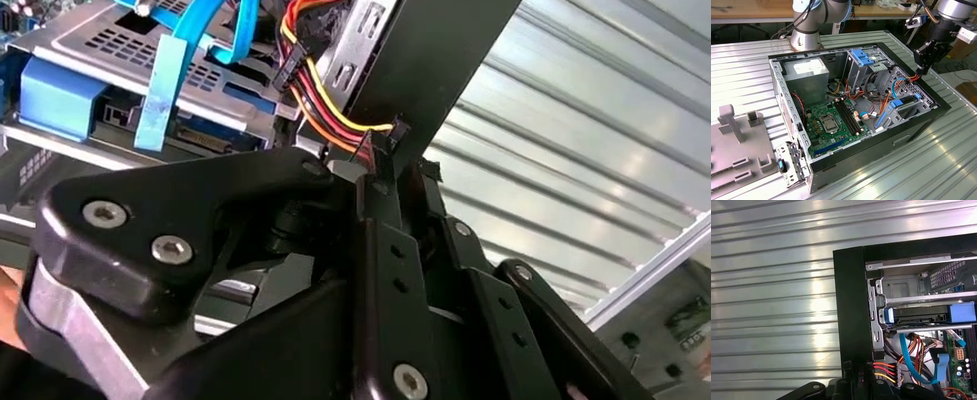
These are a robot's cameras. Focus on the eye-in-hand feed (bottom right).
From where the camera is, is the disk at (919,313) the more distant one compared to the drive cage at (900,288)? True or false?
False
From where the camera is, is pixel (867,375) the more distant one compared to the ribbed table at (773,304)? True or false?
False
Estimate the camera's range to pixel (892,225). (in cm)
36.7 centimetres
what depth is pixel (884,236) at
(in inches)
14.5 inches
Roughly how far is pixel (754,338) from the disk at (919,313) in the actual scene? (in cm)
36.3 centimetres
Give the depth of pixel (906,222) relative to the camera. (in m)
0.365 metres
